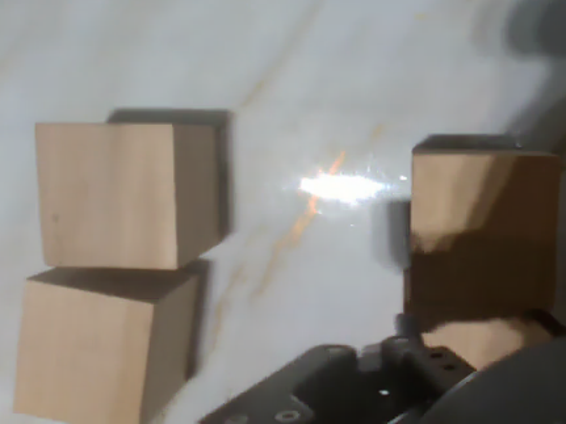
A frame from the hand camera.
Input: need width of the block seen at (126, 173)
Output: approximately 7.8 cm
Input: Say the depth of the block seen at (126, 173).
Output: approximately 24.5 cm
